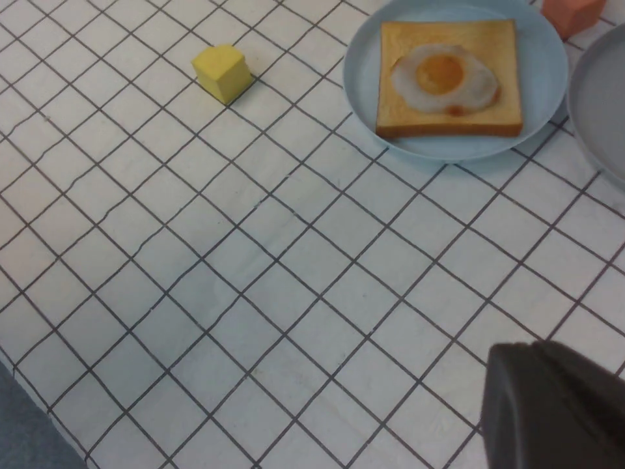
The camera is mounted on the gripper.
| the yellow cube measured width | 0.049 m |
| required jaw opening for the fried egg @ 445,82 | 0.089 m |
